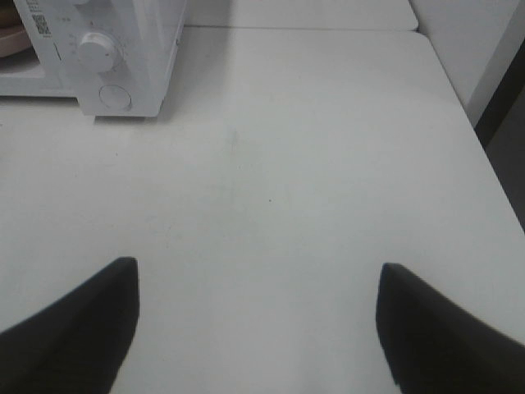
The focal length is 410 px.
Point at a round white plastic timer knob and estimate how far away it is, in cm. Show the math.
Location: (97, 51)
Opposite edges: (85, 65), (111, 38)
Size in pixels = √((111 − 85)² + (65 − 38)²) = 37 px
Actual size ≈ 4.0 cm
Depth = focal length × actual size / size in pixels = 410 × 4.0 / 37 = 44.3 cm
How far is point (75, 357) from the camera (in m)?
0.076
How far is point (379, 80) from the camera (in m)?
0.583
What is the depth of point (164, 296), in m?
0.366
